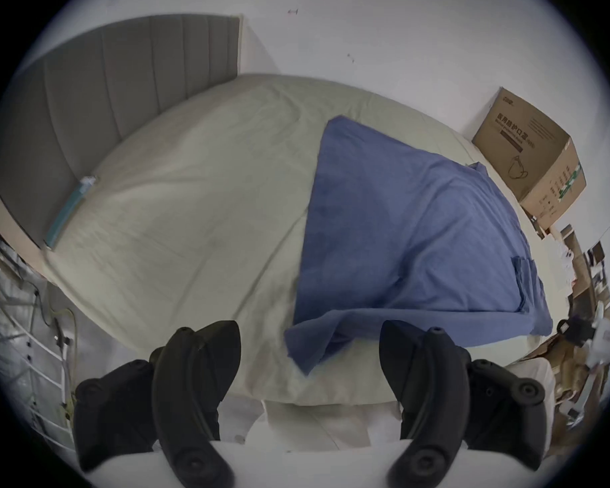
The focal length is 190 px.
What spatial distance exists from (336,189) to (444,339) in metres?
0.224

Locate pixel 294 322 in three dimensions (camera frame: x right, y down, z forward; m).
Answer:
(-0.009, 0.066, 0.150)

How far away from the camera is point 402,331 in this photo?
0.081m

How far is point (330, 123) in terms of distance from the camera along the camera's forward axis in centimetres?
36.9

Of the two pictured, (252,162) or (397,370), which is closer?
(397,370)

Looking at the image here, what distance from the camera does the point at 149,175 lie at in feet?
0.732

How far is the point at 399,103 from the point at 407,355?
1.113m

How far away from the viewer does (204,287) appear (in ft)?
0.511

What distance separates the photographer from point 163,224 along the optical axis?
0.183m

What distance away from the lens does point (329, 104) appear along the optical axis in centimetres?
47.2

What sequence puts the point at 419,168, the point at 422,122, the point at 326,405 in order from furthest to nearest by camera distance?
the point at 422,122 → the point at 419,168 → the point at 326,405

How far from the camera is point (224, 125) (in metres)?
0.322

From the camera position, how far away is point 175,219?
0.189m

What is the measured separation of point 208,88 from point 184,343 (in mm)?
864

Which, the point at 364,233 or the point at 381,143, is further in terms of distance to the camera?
the point at 381,143

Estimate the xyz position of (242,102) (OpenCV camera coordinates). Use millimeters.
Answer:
(-174, -390, 412)

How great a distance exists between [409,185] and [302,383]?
327 mm

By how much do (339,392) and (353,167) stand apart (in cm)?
30.3

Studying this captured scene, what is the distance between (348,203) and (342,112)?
38.1 centimetres

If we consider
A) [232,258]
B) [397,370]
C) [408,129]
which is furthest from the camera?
[408,129]

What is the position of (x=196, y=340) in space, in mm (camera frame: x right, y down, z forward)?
(-48, 42, 68)

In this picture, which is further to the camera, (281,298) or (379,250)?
(379,250)

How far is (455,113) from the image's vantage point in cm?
71.6
